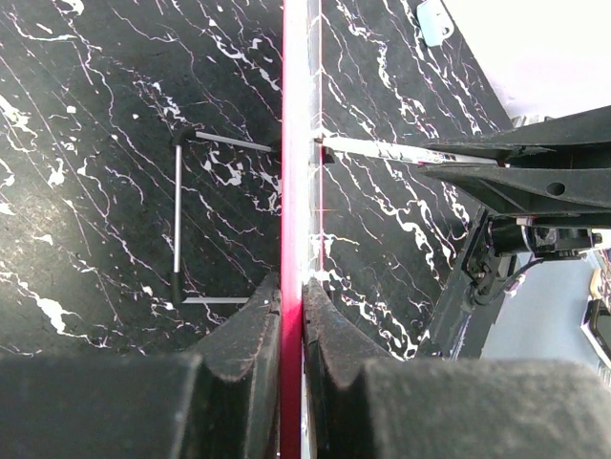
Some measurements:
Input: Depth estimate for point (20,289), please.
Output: Maybe 27.7 centimetres.
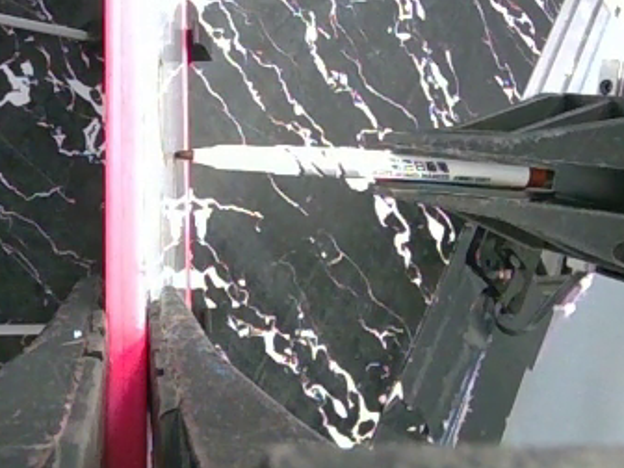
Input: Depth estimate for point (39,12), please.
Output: Maybe 38.3 centimetres.
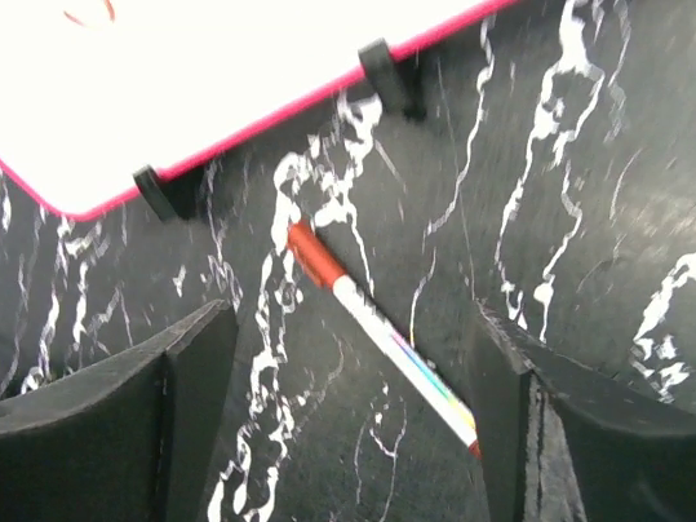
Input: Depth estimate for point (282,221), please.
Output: Maybe 29.8 centimetres.
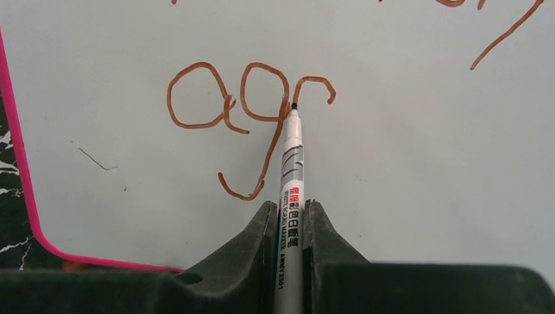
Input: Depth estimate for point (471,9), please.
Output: Maybe 17.2 centimetres.
